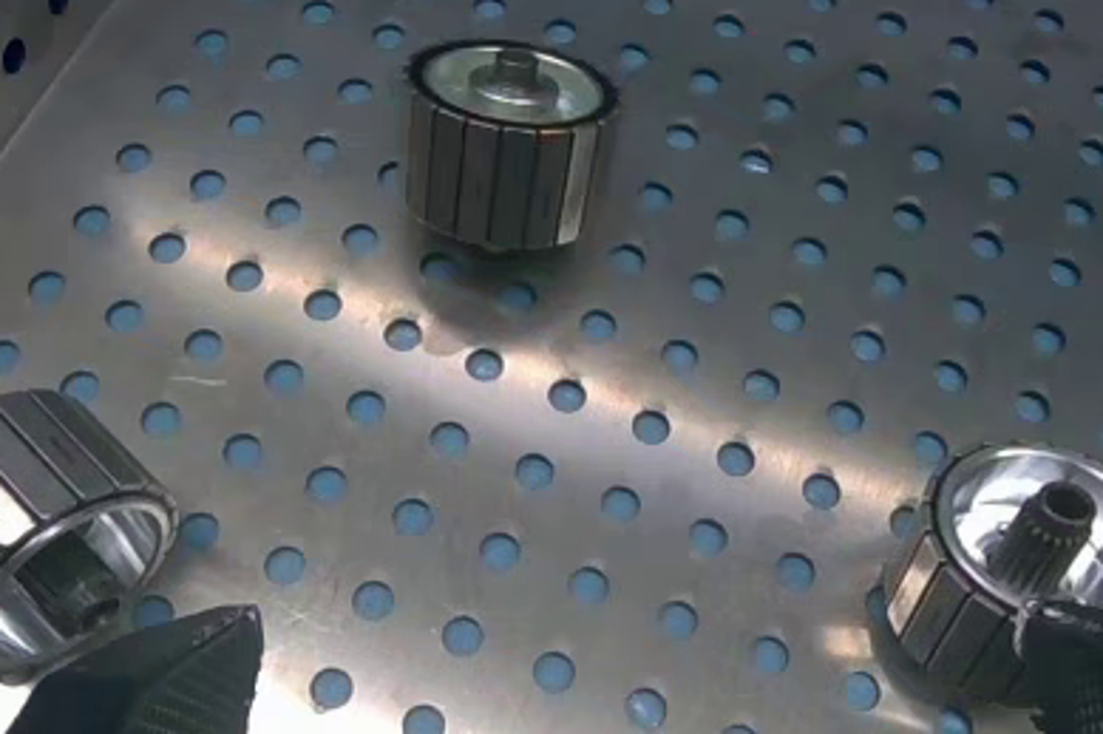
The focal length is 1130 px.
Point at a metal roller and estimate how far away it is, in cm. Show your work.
Position in the image: (508, 117)
Edge pixels: (508, 251), (514, 44)
Apparent span = sqrt((514 - 508)**2 + (251 - 44)**2) = 207 px
Physical span ~ 3.8 cm
Distance from the camera = focal length * physical span / apparent span = 1130 * 3.8 / 207 = 20.7 cm
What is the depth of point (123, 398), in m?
0.20
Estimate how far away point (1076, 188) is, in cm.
23.7
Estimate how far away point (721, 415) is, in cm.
20.7
